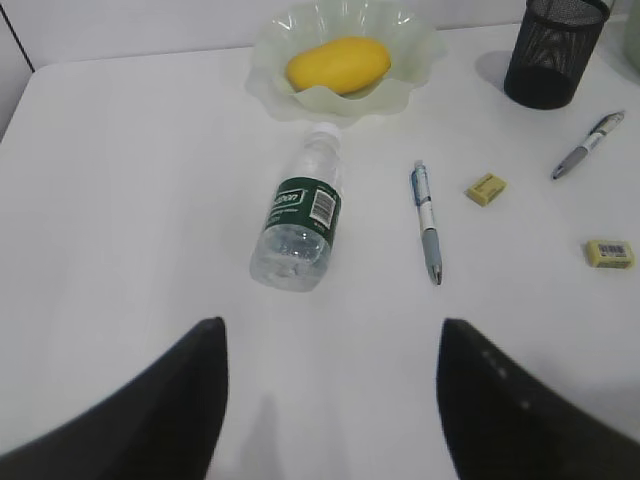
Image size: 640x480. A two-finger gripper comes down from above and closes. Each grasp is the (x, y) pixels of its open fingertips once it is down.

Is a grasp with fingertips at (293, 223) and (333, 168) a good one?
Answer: No

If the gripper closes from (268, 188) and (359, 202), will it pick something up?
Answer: Yes

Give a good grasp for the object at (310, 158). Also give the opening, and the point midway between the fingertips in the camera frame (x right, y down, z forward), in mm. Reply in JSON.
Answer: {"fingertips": [[275, 185], [355, 203]], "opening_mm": 76, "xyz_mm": [-5, -25, 439]}

